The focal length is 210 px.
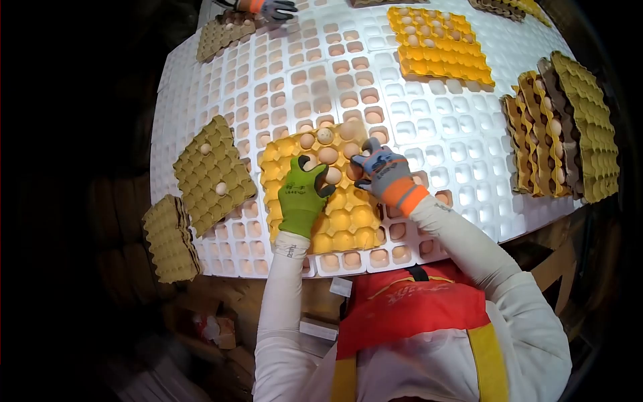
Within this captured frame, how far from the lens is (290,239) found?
0.356 metres

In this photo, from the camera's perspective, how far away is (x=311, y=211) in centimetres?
38.4

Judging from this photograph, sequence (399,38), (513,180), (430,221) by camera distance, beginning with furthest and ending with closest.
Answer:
1. (399,38)
2. (513,180)
3. (430,221)

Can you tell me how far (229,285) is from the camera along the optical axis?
1.497 meters

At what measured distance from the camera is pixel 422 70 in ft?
1.378

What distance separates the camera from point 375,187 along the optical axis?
1.179 ft

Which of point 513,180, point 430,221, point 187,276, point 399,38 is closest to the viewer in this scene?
point 430,221

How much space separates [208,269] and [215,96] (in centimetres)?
62.0

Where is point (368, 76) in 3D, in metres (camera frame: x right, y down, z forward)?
(0.134, -0.345, 0.520)

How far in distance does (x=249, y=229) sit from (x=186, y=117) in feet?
1.751

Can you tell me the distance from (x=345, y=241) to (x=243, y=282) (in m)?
1.366

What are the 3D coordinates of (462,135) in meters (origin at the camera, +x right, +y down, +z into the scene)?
(0.363, -0.155, 0.427)

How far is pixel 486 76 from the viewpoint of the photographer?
1.226 feet

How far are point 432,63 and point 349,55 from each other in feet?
0.770

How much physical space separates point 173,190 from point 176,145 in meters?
0.180

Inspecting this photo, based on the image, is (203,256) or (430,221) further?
(203,256)

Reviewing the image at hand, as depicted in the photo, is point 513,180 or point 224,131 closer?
point 513,180

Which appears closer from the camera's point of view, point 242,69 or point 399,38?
point 399,38

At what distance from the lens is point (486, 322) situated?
5.67 inches

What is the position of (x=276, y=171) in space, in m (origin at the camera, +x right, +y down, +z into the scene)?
(-0.117, -0.059, 0.510)

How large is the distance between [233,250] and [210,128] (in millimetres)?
392

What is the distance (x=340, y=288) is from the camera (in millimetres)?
1291

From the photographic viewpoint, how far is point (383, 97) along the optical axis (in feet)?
1.555
